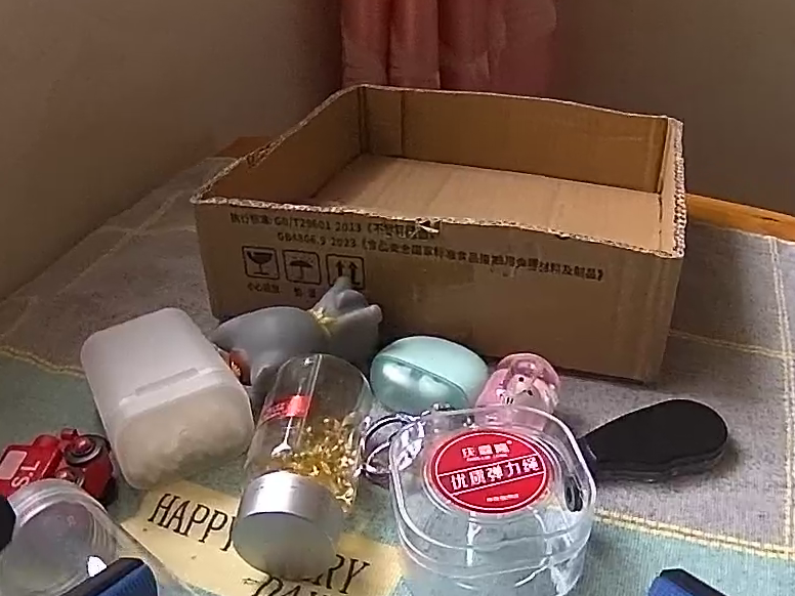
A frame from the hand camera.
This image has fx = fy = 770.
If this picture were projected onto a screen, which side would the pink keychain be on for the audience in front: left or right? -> right
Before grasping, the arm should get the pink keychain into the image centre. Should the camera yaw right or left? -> right
